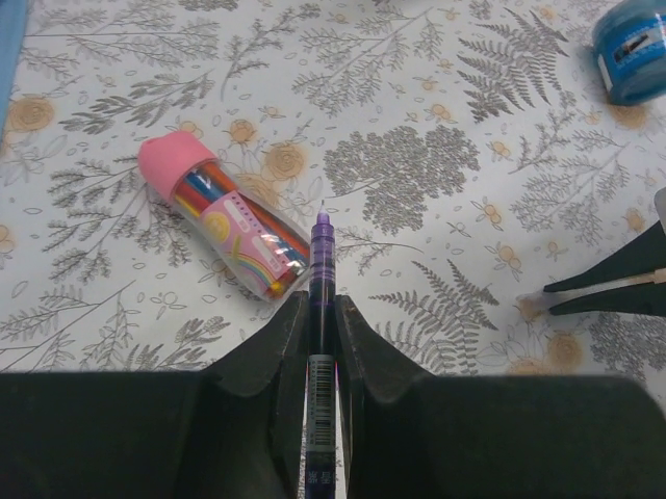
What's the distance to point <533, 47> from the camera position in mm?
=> The camera is 385 millimetres from point <533, 47>.
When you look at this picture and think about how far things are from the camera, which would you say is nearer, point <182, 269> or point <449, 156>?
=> Point <182, 269> sits closer.
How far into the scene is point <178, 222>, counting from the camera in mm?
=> 275 millimetres, roughly.
